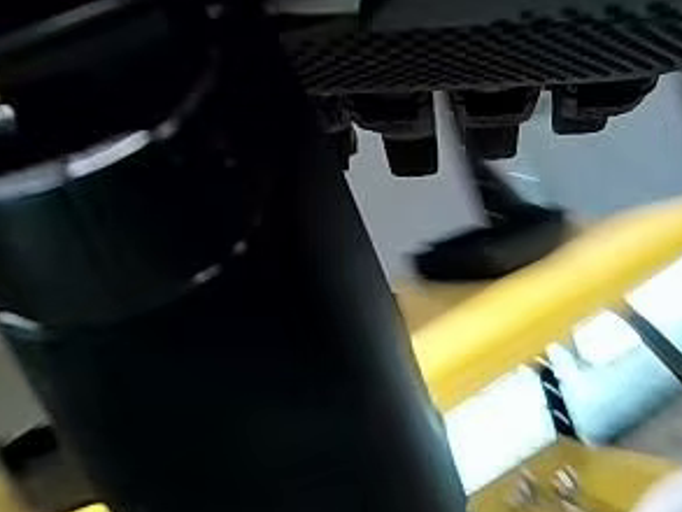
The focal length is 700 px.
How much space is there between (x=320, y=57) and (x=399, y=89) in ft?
0.04

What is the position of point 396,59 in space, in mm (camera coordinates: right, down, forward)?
(6, -20, 73)

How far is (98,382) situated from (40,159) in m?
0.02

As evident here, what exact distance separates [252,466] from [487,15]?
44 millimetres

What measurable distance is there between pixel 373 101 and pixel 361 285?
57mm

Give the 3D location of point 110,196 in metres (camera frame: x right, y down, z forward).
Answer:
(-0.016, -0.004, 0.053)

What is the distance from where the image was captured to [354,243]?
0.07m

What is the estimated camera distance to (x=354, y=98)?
11.3cm

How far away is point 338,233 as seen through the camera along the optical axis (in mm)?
63

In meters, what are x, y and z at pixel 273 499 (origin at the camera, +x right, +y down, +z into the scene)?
(-0.006, 0.022, 0.063)

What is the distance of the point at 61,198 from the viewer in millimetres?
53

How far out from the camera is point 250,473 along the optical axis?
6.1 cm

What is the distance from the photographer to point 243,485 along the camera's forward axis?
62 millimetres

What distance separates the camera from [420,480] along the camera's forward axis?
0.07 meters

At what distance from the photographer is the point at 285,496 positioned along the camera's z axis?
6.3 centimetres

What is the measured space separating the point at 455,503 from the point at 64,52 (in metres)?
0.06

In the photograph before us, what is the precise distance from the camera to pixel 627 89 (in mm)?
106
